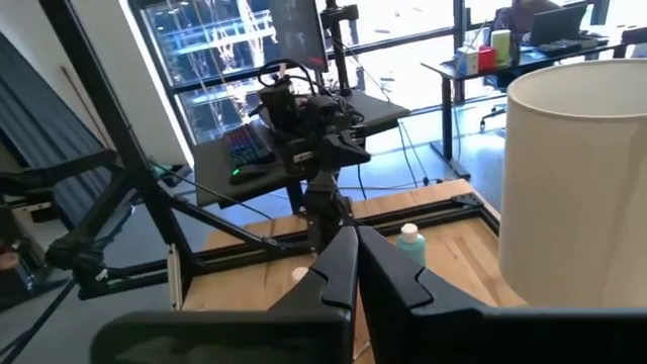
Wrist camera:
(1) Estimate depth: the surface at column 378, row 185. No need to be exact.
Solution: 268cm
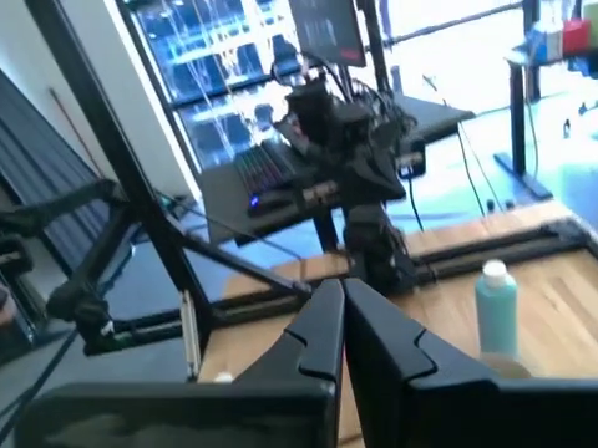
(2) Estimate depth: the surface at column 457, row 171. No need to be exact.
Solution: 290cm
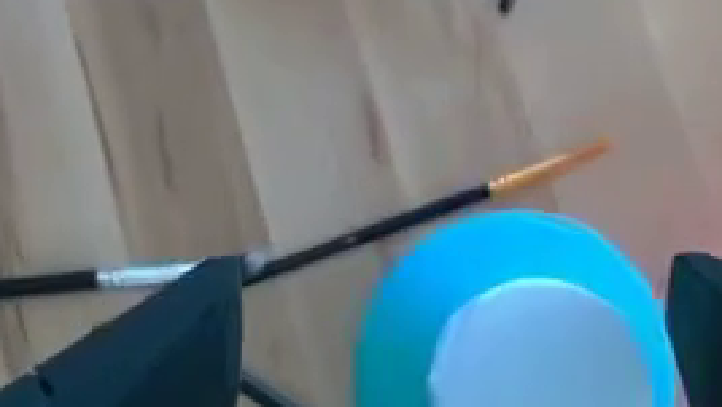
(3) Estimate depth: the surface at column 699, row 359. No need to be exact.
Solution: 10cm
